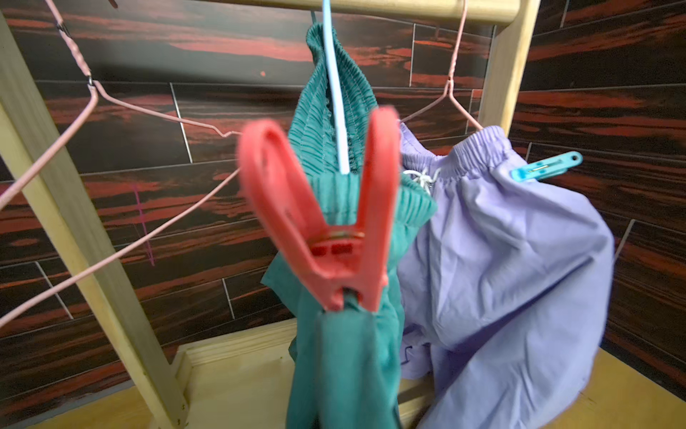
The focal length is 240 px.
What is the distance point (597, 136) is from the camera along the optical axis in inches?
19.38

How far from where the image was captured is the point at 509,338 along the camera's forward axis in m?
0.25

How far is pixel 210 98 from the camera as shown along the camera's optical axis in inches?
14.98

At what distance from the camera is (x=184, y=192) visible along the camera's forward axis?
0.41 meters

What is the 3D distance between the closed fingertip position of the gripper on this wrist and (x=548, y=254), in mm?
206

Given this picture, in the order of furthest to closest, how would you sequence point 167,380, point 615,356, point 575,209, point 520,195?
point 615,356
point 167,380
point 520,195
point 575,209

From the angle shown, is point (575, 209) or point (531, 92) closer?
point (575, 209)

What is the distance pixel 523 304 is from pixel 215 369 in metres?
0.53

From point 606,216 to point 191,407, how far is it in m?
0.88

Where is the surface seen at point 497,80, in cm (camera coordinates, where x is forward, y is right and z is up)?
(32.6, 19.8, 17.4)

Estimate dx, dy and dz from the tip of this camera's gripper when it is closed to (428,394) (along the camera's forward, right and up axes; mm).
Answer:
(301, 127, -223)

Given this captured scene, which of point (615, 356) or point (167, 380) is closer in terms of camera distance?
point (167, 380)

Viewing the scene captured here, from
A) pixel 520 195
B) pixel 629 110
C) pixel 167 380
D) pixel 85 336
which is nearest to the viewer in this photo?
pixel 520 195

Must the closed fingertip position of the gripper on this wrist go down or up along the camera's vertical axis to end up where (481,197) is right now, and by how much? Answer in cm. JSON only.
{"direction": "up", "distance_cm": 7.0}

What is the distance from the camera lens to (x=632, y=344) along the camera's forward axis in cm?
50.7

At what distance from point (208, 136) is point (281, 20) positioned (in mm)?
213

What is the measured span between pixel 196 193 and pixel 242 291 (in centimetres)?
22.1

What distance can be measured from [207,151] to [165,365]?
0.32m

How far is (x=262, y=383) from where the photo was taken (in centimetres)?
44.6

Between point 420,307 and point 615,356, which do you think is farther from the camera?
point 615,356

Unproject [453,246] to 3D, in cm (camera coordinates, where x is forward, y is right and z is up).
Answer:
(28.7, 12.2, -3.3)

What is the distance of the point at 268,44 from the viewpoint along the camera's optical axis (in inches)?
15.42

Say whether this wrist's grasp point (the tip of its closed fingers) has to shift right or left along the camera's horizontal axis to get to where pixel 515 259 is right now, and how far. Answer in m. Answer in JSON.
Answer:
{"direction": "right", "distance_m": 0.157}

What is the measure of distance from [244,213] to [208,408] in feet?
1.05

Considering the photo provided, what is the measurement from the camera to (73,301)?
1.282 feet

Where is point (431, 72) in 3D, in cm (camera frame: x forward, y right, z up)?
(55.2, 18.4, 31.2)

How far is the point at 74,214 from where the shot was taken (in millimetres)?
238
